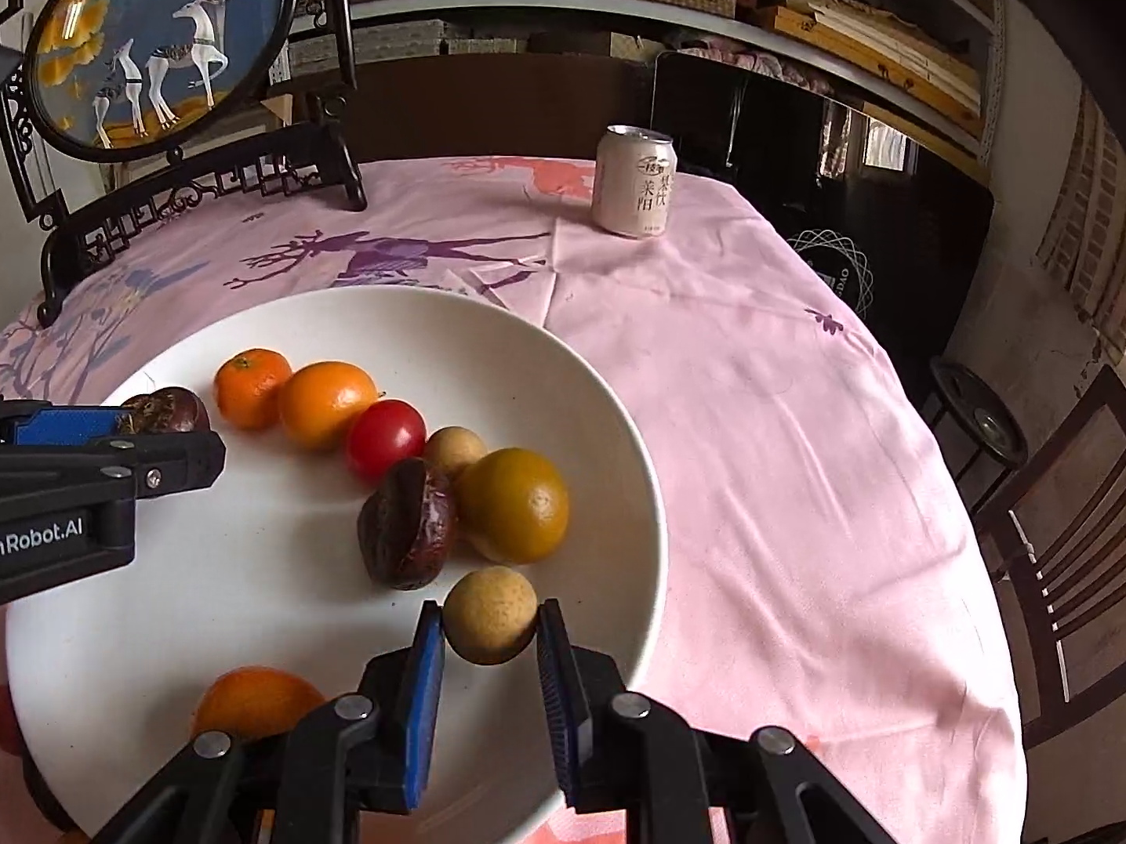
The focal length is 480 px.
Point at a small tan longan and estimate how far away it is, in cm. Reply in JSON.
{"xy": [489, 615], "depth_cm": 11.1}
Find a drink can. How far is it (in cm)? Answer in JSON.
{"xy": [636, 182], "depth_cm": 30.5}
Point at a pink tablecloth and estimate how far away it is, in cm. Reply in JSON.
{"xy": [774, 420], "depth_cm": 20.8}
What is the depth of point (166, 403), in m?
0.137
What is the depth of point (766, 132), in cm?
184.7
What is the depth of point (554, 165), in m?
0.479
